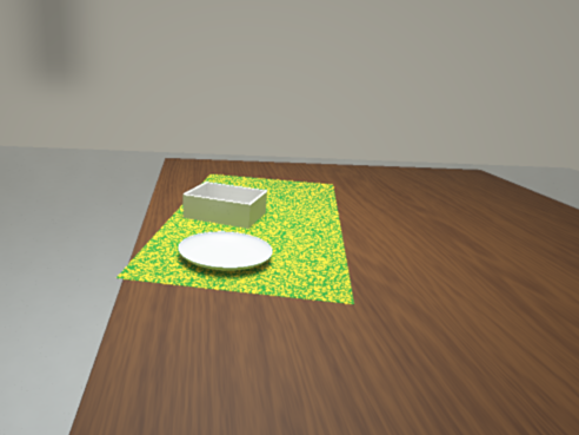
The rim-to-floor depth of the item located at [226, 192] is 1.8 inches.
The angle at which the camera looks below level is 18°.
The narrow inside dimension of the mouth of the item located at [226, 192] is 4.3 inches.
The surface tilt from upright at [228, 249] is 90°.
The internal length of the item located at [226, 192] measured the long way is 5.3 inches.
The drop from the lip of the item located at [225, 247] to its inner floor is 0.5 inches.
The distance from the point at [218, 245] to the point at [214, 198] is 5.6 inches.
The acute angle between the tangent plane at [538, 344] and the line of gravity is 90°.
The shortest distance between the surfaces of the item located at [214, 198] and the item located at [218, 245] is 3.0 inches.
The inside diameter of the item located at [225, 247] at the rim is 5.9 inches.
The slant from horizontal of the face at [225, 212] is 90°.
